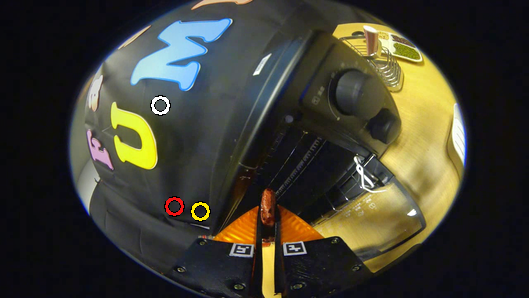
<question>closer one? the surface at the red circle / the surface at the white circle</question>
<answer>the surface at the white circle</answer>
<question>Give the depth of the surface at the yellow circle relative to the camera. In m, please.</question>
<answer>0.585 m</answer>
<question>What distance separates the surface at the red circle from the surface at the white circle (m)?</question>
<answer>0.574 m</answer>
